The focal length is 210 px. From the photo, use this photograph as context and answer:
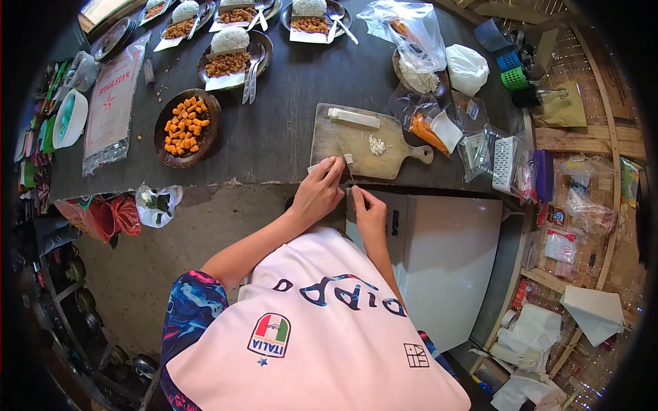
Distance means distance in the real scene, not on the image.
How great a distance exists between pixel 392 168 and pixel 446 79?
35.6 cm

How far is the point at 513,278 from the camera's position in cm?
70.8

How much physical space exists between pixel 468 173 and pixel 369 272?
460 mm

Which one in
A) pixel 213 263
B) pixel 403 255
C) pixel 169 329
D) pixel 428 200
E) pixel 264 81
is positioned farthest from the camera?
pixel 403 255

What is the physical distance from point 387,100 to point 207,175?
0.476 meters

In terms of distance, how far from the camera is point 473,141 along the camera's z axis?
0.529 metres

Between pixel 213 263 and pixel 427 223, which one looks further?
pixel 427 223

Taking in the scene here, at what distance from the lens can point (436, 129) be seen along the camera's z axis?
1.625 feet

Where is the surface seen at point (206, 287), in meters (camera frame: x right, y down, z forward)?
(-0.211, 0.121, 0.292)

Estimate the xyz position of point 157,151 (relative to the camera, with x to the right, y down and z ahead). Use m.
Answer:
(-0.416, -0.150, 0.355)

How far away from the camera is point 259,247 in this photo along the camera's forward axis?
40.3 cm

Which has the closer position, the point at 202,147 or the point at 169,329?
the point at 169,329

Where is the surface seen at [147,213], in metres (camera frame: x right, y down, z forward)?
(-1.053, -0.011, 0.861)

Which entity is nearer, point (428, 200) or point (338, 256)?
point (338, 256)

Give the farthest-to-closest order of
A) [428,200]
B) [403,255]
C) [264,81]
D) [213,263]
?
[403,255]
[428,200]
[264,81]
[213,263]

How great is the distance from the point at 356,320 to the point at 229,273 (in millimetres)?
264

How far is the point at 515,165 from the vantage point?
1.617ft

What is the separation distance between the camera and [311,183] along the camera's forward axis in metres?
0.425

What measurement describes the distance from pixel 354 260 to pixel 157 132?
55.5cm

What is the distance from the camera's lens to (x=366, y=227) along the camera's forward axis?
16.49 inches

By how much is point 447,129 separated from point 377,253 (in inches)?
16.30

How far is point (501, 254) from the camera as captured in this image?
78.1cm

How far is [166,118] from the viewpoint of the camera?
1.144ft
